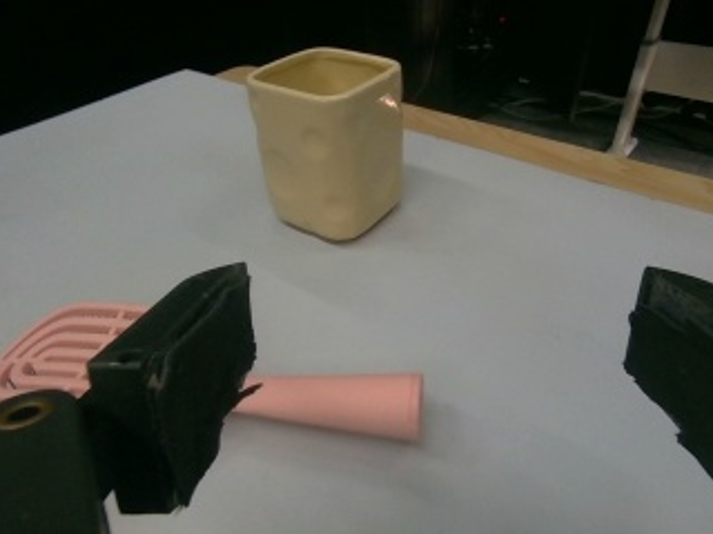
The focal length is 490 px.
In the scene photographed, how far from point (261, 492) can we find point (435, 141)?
35.7 centimetres

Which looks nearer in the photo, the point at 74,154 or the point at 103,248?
the point at 103,248

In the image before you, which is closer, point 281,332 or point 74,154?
point 281,332

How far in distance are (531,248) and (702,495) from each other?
17.8 centimetres

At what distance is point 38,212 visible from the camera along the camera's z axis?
41.8 centimetres

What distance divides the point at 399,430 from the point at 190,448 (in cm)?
15.4

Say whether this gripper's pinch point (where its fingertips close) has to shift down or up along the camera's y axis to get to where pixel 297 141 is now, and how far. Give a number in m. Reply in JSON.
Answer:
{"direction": "up", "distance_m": 0.085}

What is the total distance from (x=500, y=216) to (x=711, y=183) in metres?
0.223

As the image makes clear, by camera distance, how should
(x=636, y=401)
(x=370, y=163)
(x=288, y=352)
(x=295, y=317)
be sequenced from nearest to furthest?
(x=636, y=401) < (x=288, y=352) < (x=295, y=317) < (x=370, y=163)

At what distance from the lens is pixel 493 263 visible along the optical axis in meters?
0.325

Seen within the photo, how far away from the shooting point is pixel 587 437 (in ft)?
0.736

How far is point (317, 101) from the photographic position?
281mm

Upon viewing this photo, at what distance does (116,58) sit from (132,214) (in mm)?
570

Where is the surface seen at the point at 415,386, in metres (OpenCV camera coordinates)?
(0.026, 0.053, 0.214)

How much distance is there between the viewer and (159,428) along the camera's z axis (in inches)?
2.60

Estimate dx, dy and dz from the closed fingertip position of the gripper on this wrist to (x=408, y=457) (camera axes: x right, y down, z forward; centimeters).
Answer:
(0.8, 8.3, 11.5)

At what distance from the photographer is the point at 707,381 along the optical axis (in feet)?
0.232

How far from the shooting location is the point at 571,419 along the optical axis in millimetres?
232

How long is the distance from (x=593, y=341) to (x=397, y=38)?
153.2 centimetres

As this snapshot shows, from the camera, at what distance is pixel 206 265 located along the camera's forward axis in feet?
1.137

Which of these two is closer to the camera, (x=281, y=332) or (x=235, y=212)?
(x=281, y=332)

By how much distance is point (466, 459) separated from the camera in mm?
222

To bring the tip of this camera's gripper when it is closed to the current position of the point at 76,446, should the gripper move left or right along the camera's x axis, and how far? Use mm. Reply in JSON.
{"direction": "left", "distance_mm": 49}

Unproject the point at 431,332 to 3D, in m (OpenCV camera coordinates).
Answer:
(0.044, 0.039, 0.284)

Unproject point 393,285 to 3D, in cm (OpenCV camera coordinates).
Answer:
(2.5, 1.2, 31.6)

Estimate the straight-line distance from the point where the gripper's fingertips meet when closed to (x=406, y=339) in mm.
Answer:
174

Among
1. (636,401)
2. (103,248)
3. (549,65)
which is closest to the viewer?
(636,401)
